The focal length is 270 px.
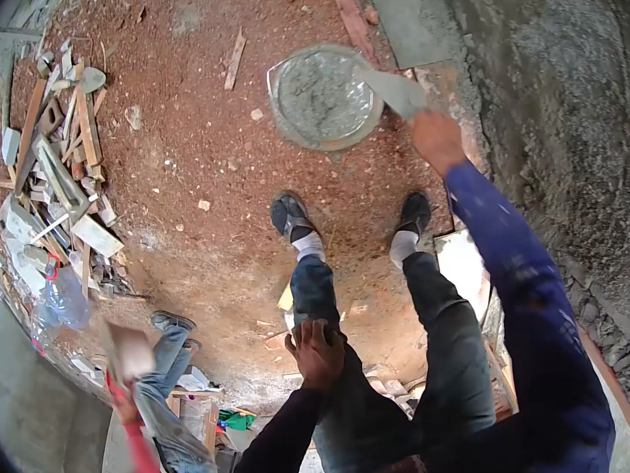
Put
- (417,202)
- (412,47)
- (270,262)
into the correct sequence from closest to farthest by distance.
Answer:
1. (412,47)
2. (417,202)
3. (270,262)

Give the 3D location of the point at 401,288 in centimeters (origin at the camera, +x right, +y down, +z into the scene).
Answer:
(37.0, 22.8, 109.2)

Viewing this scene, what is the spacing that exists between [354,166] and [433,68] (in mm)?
408

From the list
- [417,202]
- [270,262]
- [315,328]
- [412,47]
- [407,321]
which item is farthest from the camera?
[407,321]

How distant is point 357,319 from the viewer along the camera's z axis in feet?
3.945

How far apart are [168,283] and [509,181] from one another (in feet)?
4.612

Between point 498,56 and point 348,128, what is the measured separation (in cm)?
45.7

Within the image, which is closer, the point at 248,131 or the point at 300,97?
the point at 300,97

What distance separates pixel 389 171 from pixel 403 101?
0.326 metres

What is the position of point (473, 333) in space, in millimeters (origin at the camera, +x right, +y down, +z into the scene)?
(328, 210, 460)

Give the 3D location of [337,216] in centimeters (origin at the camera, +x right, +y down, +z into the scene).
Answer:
(7.7, -6.8, 91.2)

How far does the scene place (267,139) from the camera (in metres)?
0.746

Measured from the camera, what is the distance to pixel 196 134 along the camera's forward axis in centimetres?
72.3

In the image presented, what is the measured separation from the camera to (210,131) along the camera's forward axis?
722 millimetres

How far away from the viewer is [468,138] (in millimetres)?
713

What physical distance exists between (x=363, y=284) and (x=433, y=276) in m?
0.464

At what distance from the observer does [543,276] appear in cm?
22.8

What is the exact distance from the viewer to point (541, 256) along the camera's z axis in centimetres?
24.0

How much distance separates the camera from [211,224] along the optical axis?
2.961 feet

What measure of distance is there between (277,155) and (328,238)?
357 millimetres

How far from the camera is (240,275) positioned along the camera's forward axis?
1.044m

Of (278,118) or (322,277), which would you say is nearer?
(278,118)
